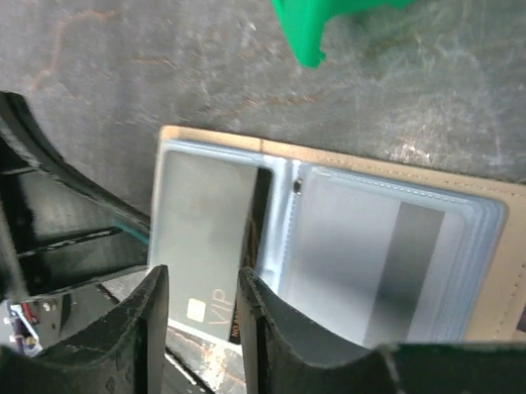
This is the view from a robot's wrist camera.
Tool tip moves 20 millimeters along its heading. Still short of the grey credit card marked VIP seen at (204,230) afterwards? Yes or no? Answer: Yes
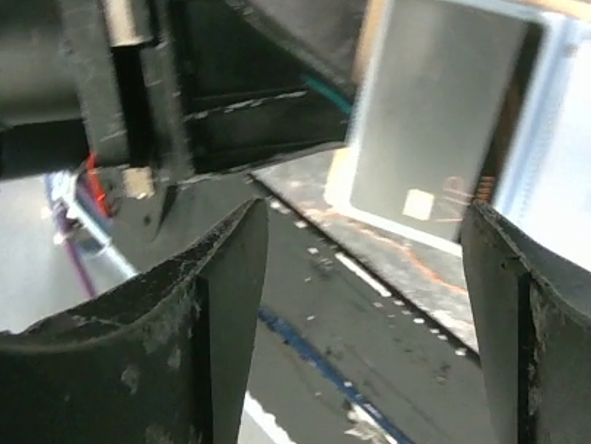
Tool tip moves 30 millimeters along its heading. Still short of the dark credit card seen at (439,121) afterwards? Yes or no? Answer: Yes
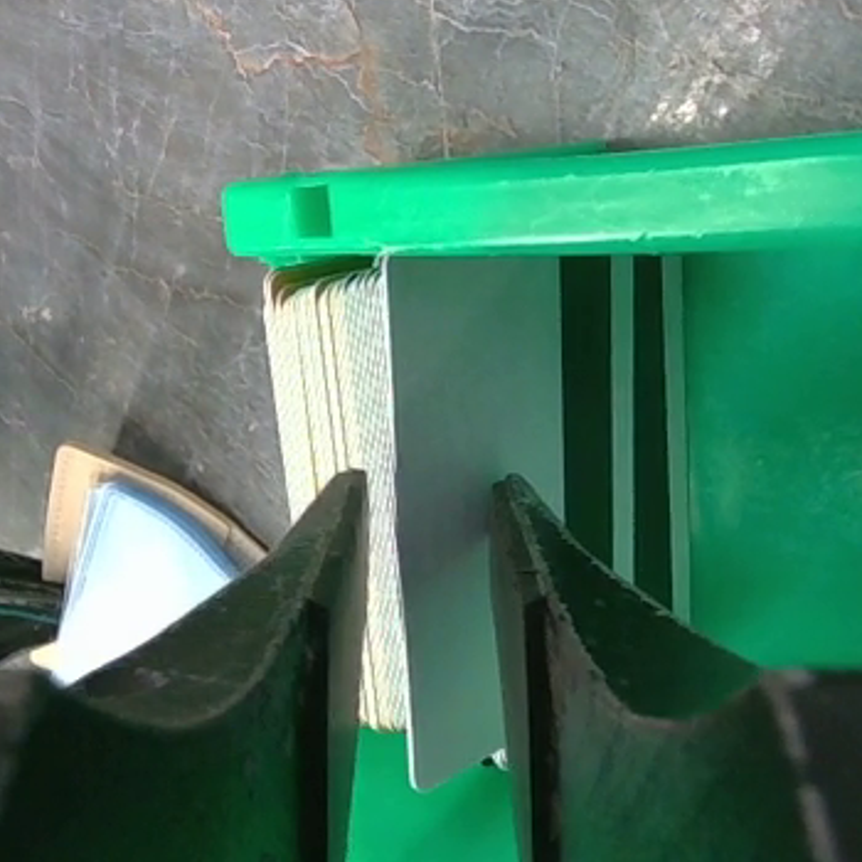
Tool tip moves 100 millimeters along its heading. Still short of the card holder seen at (124,523) afterwards? Yes or no? Answer: No
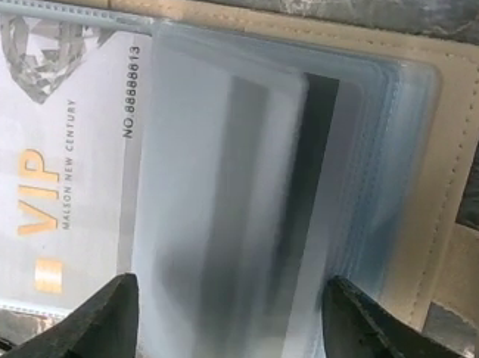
Tool tip moves 83 millimeters along its heading. Still short of the white VIP card seen at (49,181) afterwards? Yes or no? Answer: No
